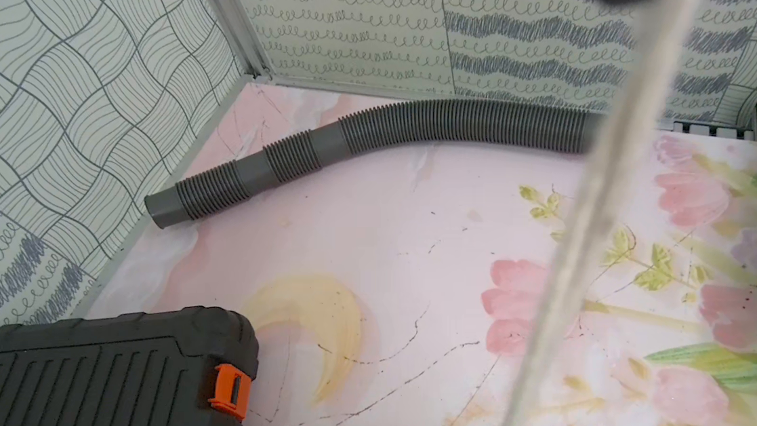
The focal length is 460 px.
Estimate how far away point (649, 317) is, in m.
0.438
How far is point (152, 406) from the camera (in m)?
0.377
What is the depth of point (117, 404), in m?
0.384
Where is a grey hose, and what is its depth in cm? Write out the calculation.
Pixel: (414, 121)
Endpoints: (176, 183), (585, 111)
Size in pixels = √((585 - 176)² + (183 - 111)²) = 415 px
True size ≈ 48.8 cm
Depth = focal length × true size / size in pixels = 460 × 48.8 / 415 = 54.1 cm
